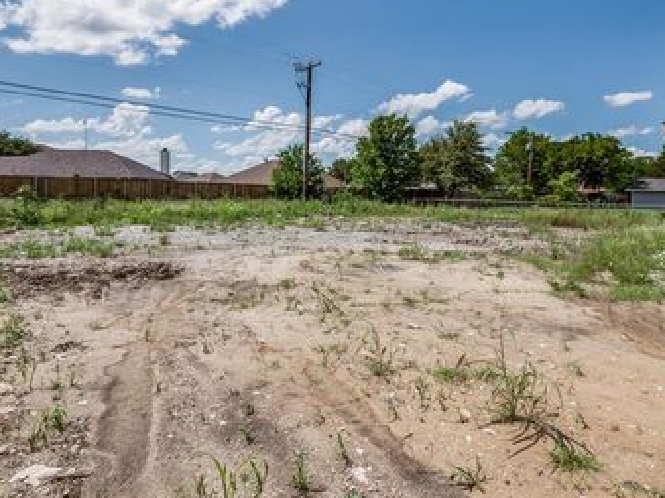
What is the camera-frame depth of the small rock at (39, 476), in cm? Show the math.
Edge pixels: (9, 481), (62, 469)
Real span parallel to the image plane: about 24.3 cm
Span in the image = sqrt((62 - 9)^2 + (481 - 469)^2) = 54 px
Focal length: about 490 px
Depth = focal length * real span / span in the image = 490 * 24.3 / 54 = 220.5 cm
